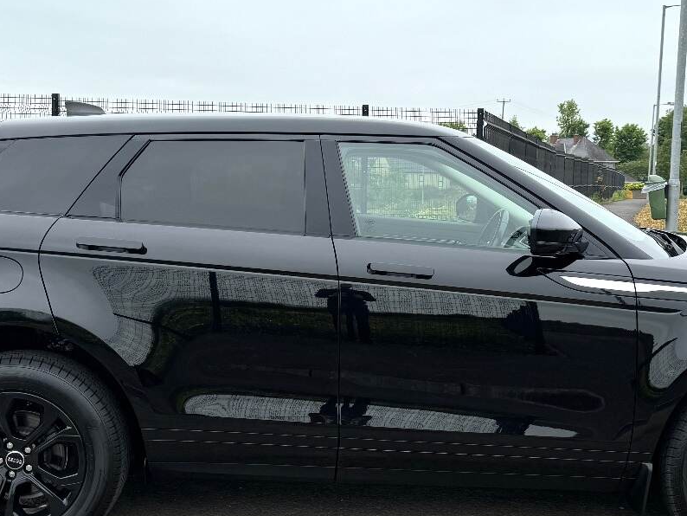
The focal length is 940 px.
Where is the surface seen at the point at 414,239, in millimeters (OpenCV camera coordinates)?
(271, -70, 3538)

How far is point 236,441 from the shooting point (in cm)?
355

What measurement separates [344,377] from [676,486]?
1.31 metres

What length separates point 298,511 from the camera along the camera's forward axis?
4.08 meters

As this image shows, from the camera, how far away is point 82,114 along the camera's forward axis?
4276 millimetres

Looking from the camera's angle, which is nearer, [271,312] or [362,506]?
[271,312]

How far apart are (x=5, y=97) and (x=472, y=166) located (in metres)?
7.37

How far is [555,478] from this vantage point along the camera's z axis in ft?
11.6

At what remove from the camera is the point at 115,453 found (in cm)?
357

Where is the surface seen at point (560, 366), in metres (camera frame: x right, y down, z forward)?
(0.80, 0.40, 3.41)

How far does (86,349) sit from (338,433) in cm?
100

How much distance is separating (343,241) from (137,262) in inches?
30.6

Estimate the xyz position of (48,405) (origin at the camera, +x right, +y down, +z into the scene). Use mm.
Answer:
(-1102, 553, 3555)

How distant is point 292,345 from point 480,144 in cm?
112

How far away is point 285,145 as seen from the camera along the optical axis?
3704 millimetres

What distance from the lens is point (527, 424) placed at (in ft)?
11.3

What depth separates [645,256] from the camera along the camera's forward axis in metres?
3.54

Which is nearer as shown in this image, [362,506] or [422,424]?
[422,424]

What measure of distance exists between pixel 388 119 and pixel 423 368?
40.7 inches

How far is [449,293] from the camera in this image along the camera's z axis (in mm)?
3411
